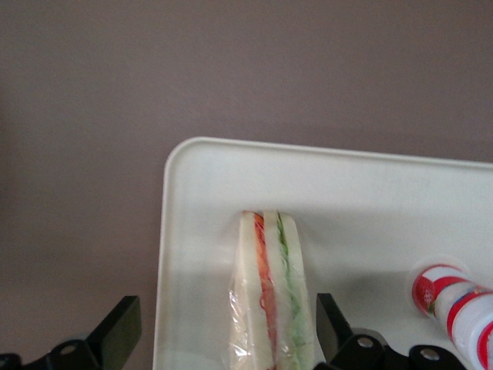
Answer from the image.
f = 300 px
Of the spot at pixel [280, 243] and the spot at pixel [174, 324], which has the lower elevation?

The spot at pixel [174, 324]

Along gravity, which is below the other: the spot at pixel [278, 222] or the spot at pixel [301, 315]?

The spot at pixel [278, 222]

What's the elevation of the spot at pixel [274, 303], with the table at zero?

About 7.3 cm

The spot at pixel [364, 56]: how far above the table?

About 0.0 cm

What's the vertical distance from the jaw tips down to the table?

About 11.2 cm

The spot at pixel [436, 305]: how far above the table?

About 3.6 cm

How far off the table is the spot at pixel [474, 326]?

About 7.6 cm

